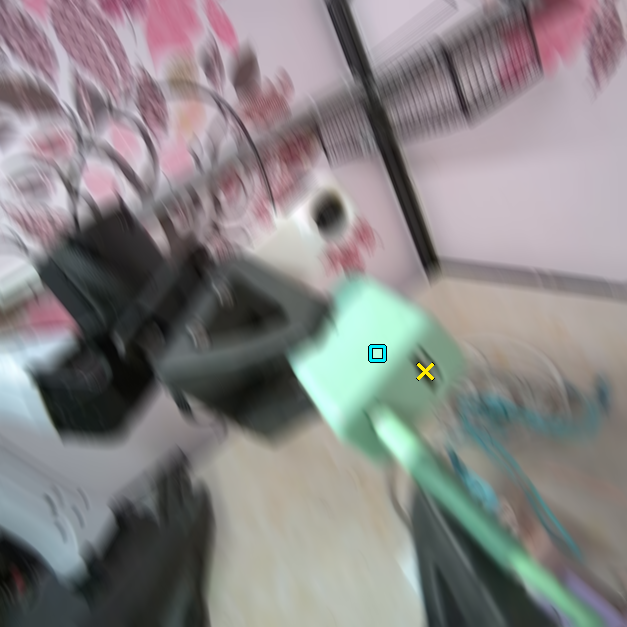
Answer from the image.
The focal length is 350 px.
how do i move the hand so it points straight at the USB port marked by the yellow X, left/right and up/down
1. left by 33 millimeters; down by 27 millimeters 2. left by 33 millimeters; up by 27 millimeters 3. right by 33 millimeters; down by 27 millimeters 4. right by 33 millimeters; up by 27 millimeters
4.

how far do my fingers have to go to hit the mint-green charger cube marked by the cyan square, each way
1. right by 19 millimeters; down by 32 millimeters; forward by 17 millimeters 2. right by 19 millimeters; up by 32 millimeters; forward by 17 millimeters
2.

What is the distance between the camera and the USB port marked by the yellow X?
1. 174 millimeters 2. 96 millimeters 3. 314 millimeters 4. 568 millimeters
2.

